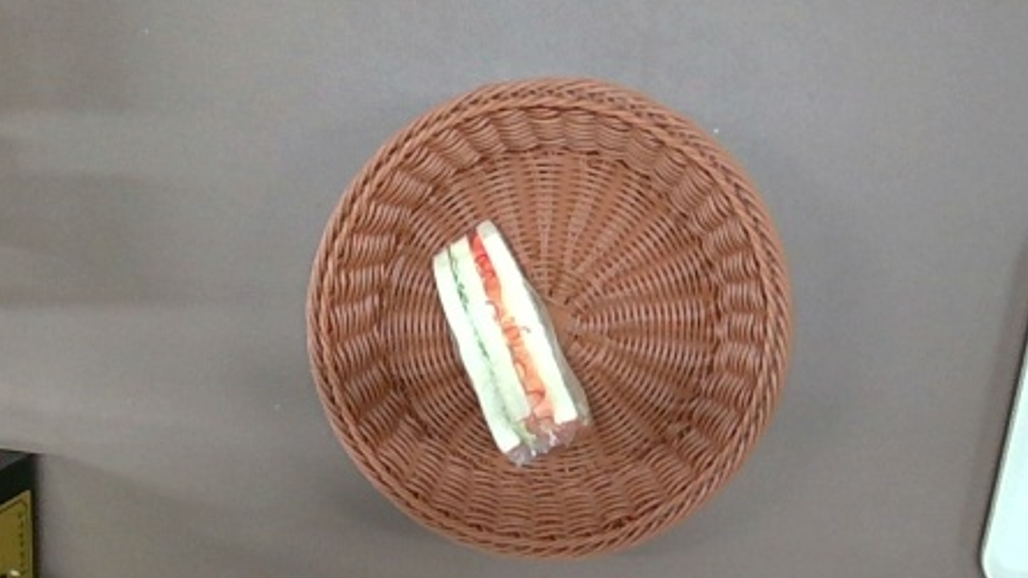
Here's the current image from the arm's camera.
estimated width of the round reddish-brown wicker basket:
29.5cm
lens-to-round reddish-brown wicker basket distance:
58.3cm
range the round reddish-brown wicker basket at pixel (671, 297) to the sandwich at pixel (507, 341):
13.2cm
